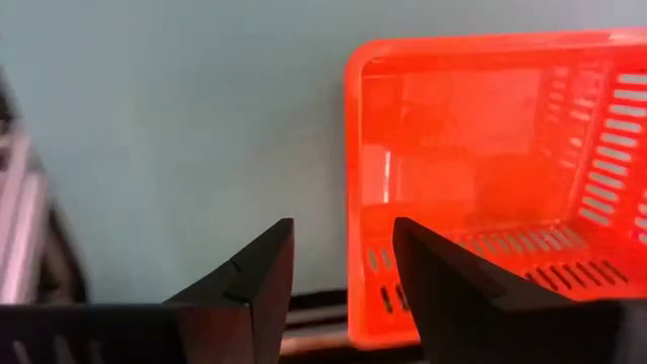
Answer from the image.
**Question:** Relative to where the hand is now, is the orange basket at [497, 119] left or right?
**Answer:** Right.

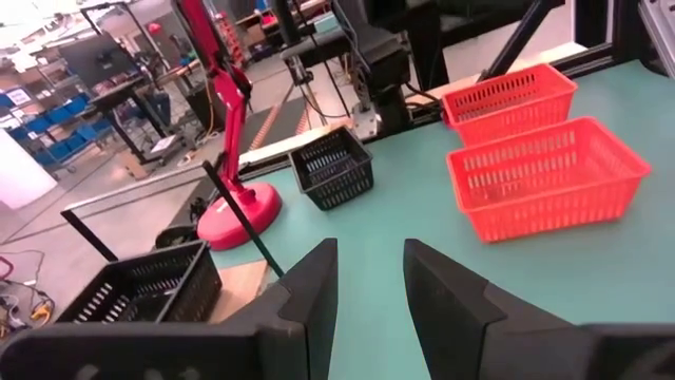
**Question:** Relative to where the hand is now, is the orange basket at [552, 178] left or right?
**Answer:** Right.

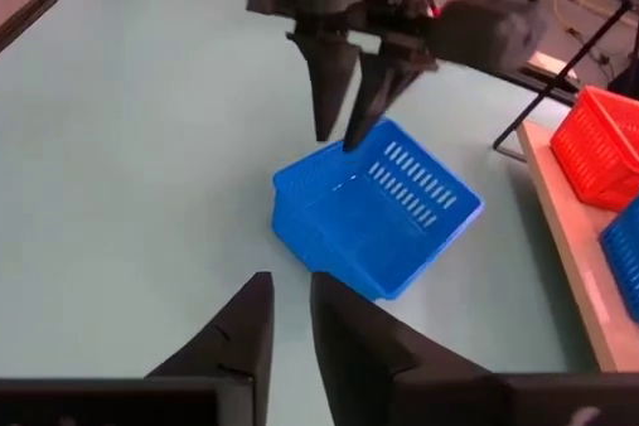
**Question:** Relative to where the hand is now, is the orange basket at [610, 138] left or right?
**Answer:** Right.

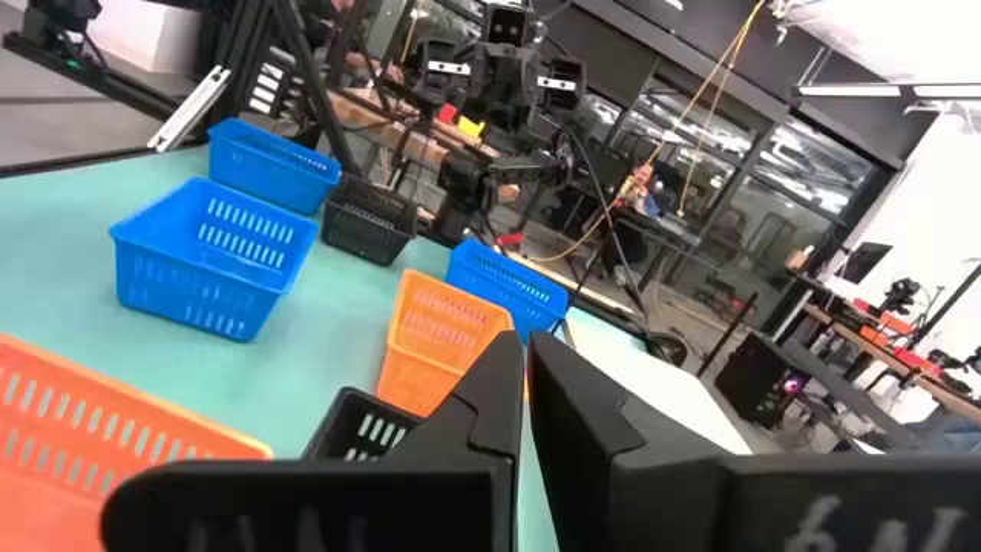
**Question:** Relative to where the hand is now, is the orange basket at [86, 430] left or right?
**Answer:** Left.

